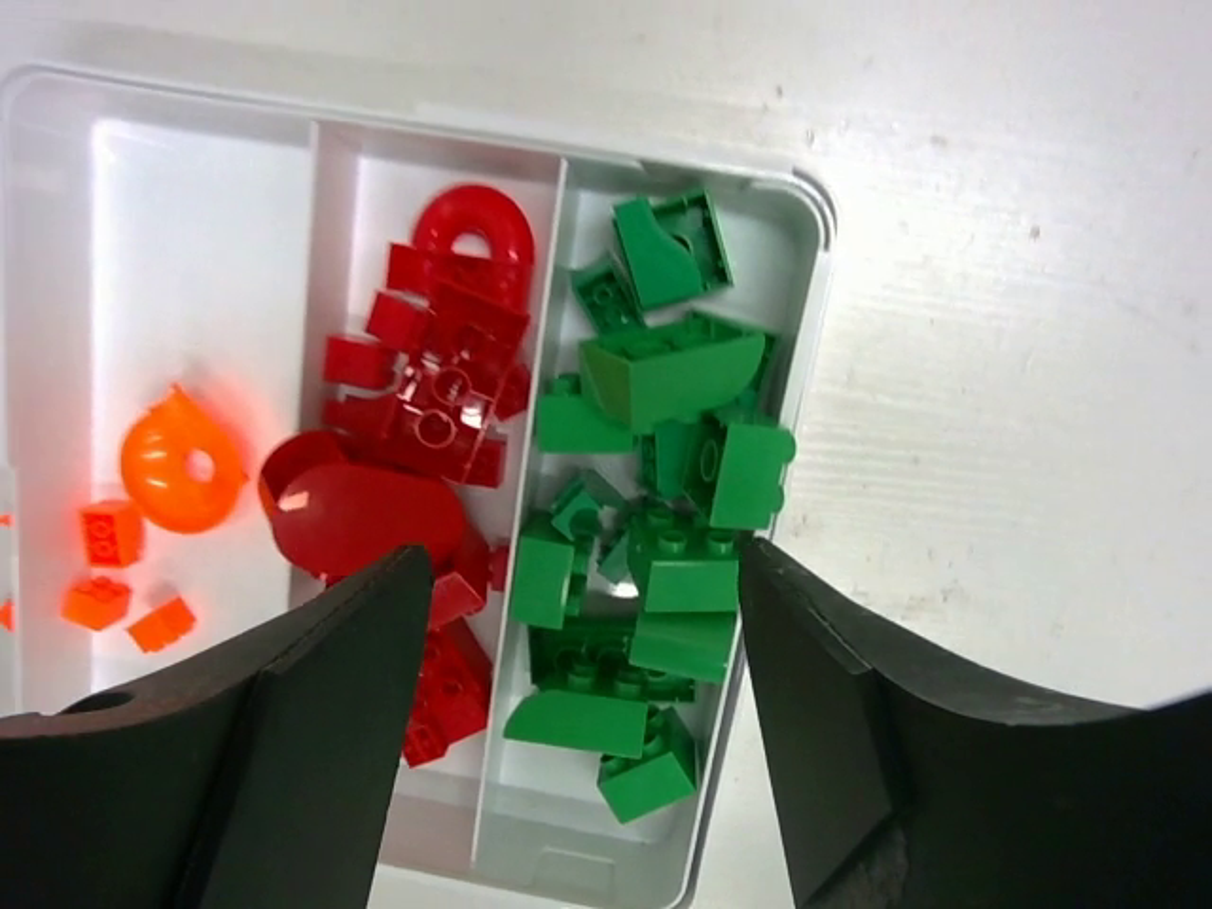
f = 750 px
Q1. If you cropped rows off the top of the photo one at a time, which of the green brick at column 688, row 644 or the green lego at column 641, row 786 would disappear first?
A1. The green brick

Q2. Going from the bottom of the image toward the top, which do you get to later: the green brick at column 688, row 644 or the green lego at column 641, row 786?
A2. The green brick

